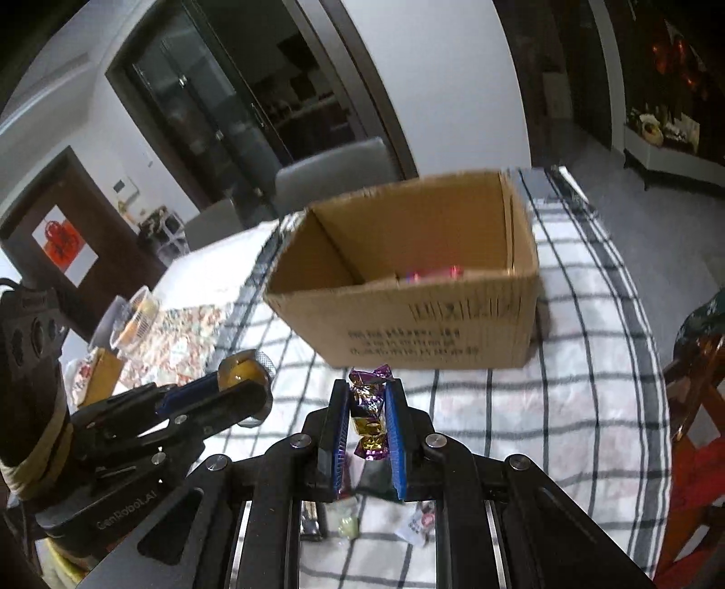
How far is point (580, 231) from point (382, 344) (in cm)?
35.4

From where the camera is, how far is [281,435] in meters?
0.323

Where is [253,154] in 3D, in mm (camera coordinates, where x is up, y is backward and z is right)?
(992, -1449, -711)

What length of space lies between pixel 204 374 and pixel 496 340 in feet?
1.629

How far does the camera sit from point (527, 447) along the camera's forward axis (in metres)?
0.211

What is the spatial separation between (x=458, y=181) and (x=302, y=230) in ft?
0.597

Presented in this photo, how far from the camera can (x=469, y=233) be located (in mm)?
302

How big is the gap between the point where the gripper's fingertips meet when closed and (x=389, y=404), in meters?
0.029

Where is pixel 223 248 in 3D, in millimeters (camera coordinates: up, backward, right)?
(205, -803, -464)

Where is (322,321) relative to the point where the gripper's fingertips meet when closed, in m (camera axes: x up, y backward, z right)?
(0.028, -0.122, -0.041)

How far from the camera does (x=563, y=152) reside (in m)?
1.611

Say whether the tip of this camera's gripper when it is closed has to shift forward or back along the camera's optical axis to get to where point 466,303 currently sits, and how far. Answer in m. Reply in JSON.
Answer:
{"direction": "forward", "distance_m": 0.057}

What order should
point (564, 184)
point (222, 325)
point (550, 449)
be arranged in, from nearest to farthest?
1. point (550, 449)
2. point (564, 184)
3. point (222, 325)

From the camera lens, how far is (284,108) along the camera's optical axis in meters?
2.882

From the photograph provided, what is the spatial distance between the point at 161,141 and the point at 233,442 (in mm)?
2094

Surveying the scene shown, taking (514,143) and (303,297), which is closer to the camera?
(303,297)

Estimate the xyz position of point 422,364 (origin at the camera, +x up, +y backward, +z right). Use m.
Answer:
(-0.055, -0.288, 0.059)

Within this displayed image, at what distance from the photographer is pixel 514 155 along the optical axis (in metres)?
1.057

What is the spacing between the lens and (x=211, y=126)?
1.270m

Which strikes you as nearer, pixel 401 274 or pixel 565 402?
pixel 565 402

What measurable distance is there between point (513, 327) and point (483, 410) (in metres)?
0.104

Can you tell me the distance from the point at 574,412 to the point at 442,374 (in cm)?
15.4

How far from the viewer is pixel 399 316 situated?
21.8cm

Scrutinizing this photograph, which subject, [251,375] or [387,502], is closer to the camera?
[251,375]

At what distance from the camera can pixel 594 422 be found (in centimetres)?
19.0

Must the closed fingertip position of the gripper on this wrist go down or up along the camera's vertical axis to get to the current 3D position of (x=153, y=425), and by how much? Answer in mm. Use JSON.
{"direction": "down", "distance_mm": 33}

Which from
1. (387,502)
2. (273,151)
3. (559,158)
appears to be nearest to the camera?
(387,502)
